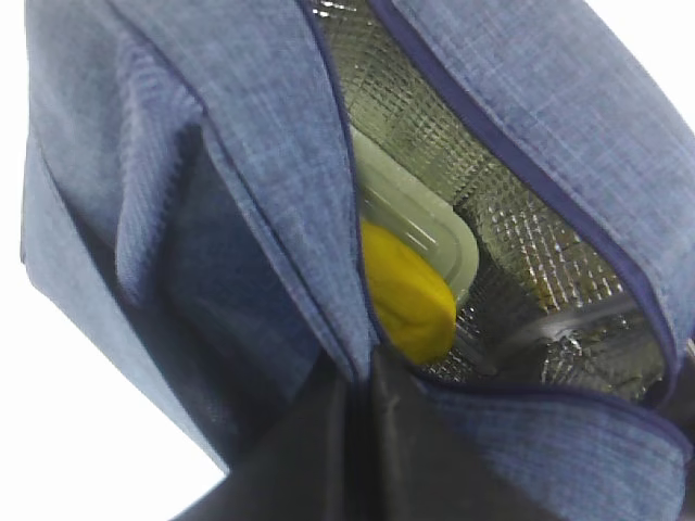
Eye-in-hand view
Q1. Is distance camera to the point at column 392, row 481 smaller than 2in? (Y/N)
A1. N

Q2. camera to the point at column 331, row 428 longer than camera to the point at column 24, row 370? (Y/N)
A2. N

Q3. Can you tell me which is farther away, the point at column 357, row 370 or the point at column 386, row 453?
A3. point at column 357, row 370

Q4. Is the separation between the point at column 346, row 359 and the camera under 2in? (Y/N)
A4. N

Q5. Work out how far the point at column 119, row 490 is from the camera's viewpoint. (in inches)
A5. 8

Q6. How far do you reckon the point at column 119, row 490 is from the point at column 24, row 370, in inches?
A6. 2

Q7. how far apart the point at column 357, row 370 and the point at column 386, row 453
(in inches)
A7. 1

